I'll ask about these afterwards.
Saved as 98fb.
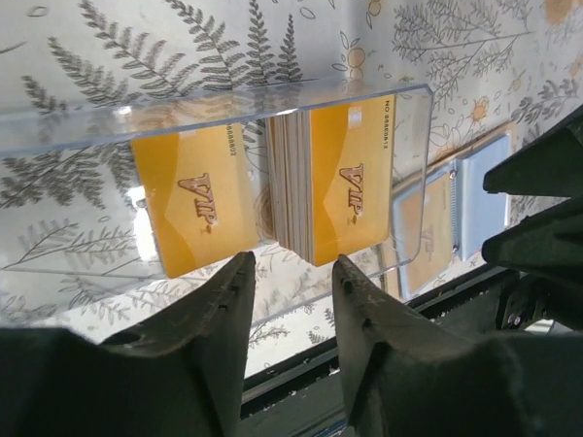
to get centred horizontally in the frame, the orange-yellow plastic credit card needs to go right.
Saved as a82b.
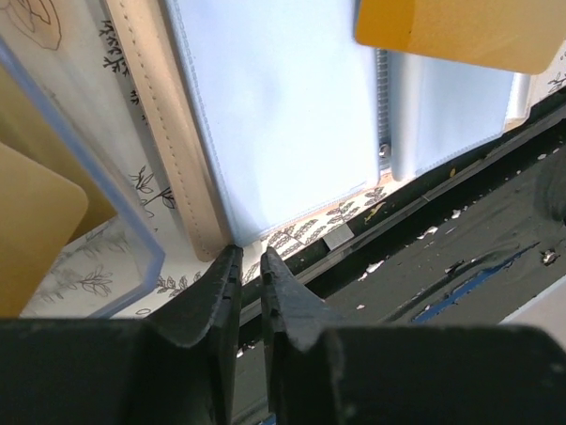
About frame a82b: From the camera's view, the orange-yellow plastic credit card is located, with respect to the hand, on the right.
